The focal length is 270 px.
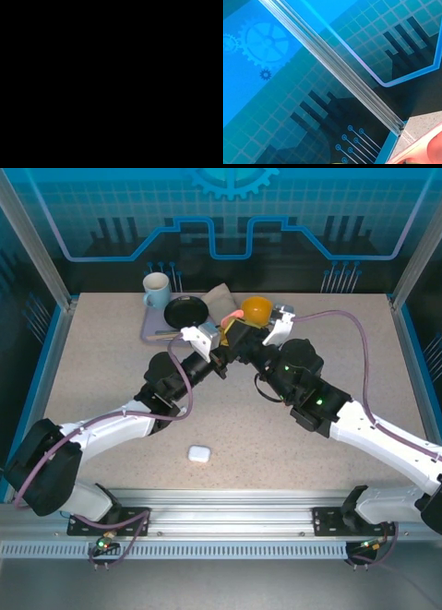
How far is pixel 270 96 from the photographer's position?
0.749 metres

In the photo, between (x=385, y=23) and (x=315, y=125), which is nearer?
(x=385, y=23)

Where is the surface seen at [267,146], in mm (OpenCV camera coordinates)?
(-163, 165, 709)

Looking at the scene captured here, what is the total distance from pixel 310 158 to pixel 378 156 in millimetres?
238

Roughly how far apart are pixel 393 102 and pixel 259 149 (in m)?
0.427

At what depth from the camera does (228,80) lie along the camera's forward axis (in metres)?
0.709

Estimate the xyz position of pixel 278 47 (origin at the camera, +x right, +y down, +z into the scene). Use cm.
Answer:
(-15.4, -9.9, 79.6)

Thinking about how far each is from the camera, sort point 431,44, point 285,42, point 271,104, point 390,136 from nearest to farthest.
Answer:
point 431,44
point 271,104
point 285,42
point 390,136

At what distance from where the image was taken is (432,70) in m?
0.675

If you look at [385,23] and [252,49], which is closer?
[385,23]

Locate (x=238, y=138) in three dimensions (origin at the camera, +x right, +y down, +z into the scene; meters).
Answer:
(-0.226, 0.136, 0.683)

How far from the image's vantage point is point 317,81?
2.725 ft

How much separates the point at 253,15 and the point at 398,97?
494 mm

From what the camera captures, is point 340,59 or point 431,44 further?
point 340,59

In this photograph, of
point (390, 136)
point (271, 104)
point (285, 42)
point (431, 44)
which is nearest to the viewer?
point (431, 44)

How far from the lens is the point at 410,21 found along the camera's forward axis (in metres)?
0.611

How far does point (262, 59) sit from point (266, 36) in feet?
0.229

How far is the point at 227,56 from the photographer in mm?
724

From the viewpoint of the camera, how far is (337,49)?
2.730 feet

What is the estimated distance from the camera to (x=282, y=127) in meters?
0.741

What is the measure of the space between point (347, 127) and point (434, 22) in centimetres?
42.5

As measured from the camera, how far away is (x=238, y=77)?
0.722m

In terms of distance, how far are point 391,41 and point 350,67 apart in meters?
0.205
